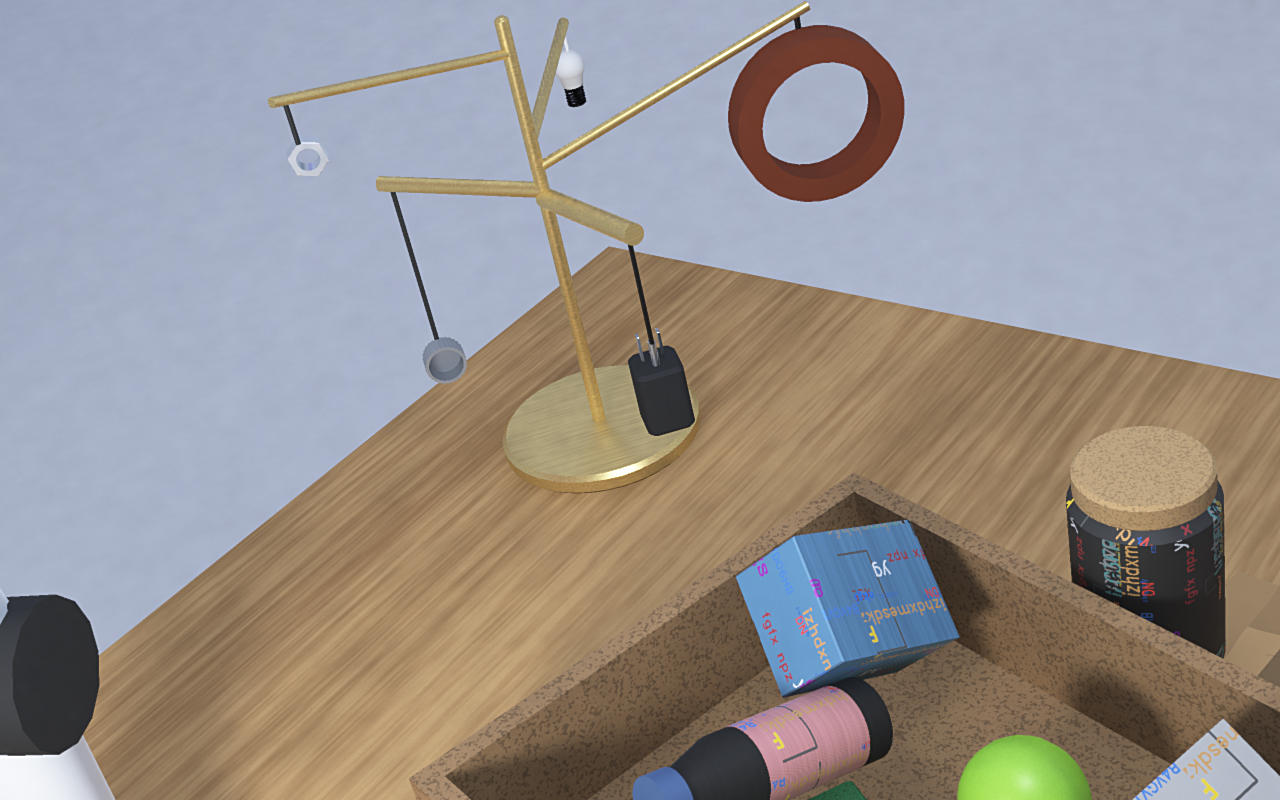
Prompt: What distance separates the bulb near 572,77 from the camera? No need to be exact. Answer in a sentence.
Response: Along the camera's viewing axis, the bulb near 572,77 is 1222 millimetres out.

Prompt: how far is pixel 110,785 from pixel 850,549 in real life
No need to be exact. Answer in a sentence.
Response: The 3D distance between pixel 850,549 and pixel 110,785 comes to 445 millimetres.

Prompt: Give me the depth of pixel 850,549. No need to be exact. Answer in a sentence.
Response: Along the camera's viewing axis, pixel 850,549 is 860 millimetres out.

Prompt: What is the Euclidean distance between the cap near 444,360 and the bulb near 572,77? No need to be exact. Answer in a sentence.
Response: The real-world distance between the cap near 444,360 and the bulb near 572,77 is approximately 216 millimetres.

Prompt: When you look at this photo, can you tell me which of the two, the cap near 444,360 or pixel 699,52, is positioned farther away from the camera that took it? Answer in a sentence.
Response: Of the cap near 444,360 and pixel 699,52, the one with the larger depth is pixel 699,52.

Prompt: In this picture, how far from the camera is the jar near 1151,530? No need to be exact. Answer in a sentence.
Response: The distance between the lens and the jar near 1151,530 is 836 millimetres.

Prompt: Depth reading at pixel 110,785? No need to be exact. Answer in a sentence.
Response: Pixel 110,785 lies at roughly 991 millimetres from the camera.

